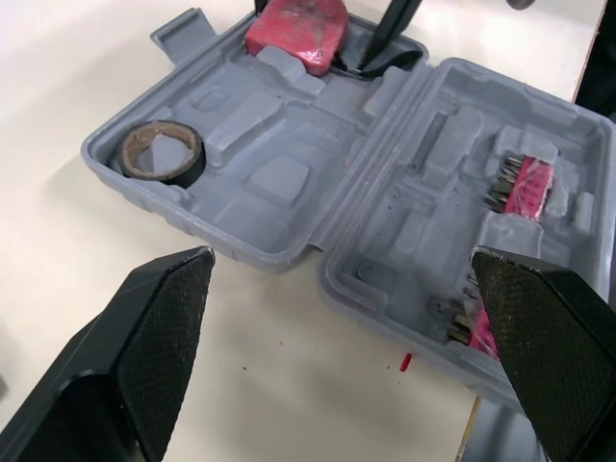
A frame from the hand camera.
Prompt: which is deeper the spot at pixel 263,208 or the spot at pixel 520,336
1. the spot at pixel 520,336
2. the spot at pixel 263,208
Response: 2. the spot at pixel 263,208

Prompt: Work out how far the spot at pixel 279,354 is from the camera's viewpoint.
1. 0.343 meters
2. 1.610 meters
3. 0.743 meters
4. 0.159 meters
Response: 4. 0.159 meters

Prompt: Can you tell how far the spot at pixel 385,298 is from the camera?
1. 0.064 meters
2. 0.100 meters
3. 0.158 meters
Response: 3. 0.158 meters

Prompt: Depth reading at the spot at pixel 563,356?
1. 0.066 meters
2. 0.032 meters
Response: 1. 0.066 meters

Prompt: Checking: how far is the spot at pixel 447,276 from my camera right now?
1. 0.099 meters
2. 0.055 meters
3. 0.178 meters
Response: 3. 0.178 meters

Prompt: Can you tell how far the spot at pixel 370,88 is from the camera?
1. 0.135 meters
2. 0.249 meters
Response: 2. 0.249 meters

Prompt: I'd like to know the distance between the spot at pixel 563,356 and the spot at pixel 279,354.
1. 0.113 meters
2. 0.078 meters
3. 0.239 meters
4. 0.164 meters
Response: 1. 0.113 meters

